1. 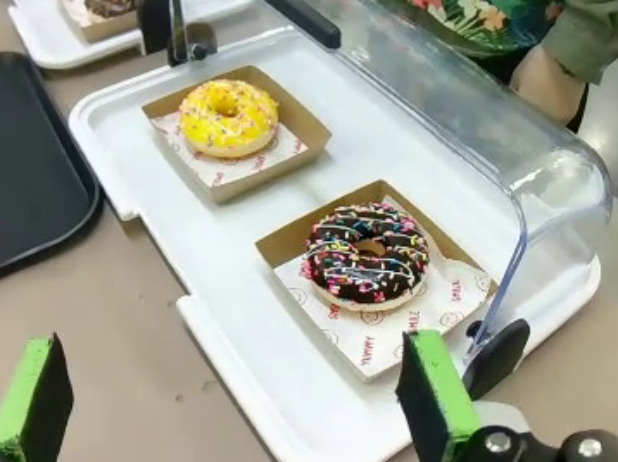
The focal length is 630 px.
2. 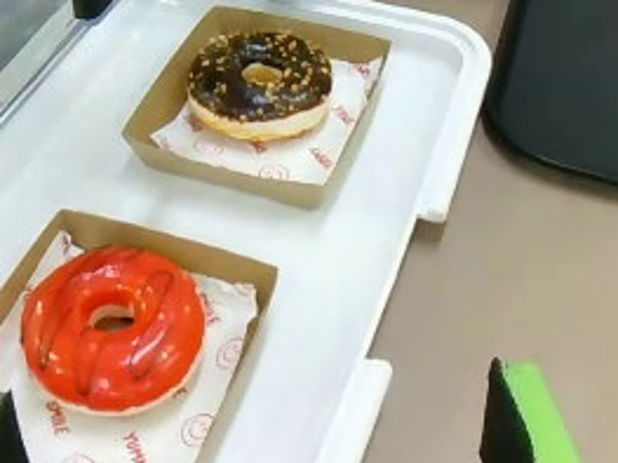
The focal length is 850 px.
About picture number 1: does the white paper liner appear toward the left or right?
right
